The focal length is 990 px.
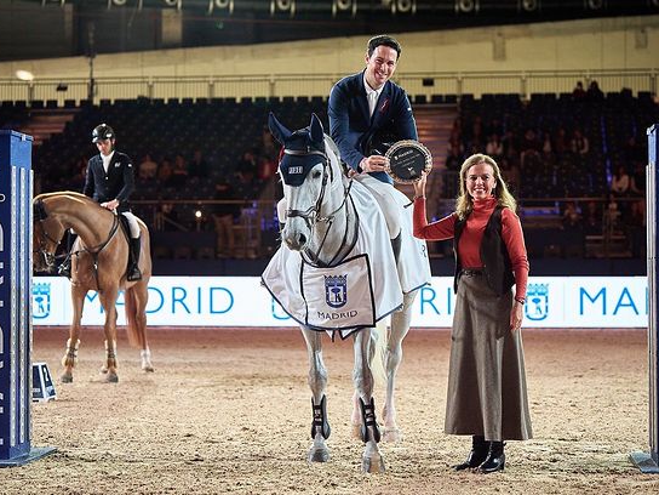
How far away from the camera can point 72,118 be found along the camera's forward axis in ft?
93.3

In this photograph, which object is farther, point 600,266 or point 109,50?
point 109,50

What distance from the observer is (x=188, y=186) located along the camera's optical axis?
23.4m

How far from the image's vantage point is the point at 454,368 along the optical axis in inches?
262

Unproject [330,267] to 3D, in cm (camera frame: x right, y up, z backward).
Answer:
(0, -14, -676)

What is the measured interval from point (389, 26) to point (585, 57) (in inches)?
220

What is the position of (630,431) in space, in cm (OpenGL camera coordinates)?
(248, -151, -816)

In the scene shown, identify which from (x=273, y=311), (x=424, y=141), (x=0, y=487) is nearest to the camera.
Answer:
(x=0, y=487)

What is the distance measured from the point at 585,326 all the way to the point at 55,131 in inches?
657

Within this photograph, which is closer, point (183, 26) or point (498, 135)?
point (498, 135)

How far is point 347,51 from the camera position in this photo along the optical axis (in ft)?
93.3

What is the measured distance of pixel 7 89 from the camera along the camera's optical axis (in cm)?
2916

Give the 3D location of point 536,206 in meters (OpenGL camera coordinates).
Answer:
(4.19, 0.82, -20.12)

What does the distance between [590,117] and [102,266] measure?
1677cm

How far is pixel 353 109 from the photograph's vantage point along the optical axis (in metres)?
7.63

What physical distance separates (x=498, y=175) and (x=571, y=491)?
2.16 metres

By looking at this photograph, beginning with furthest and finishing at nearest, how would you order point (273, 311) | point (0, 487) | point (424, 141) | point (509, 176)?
1. point (424, 141)
2. point (509, 176)
3. point (273, 311)
4. point (0, 487)

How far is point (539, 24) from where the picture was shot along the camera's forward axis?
27981 mm

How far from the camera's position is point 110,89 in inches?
1135

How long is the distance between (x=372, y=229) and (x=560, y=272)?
12850mm

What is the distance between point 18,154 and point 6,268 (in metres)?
0.81

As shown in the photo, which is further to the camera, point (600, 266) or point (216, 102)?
point (216, 102)

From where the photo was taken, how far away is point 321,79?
91.3 feet
